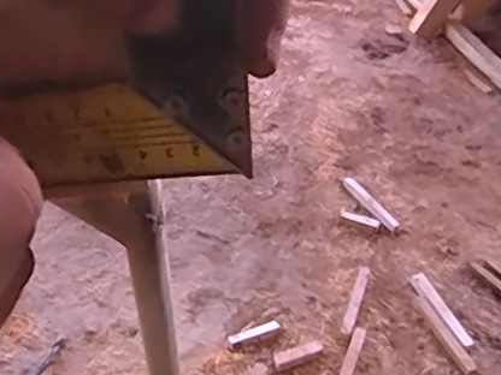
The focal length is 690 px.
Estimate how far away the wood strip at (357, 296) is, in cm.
138.9
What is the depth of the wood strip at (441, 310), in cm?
137.8
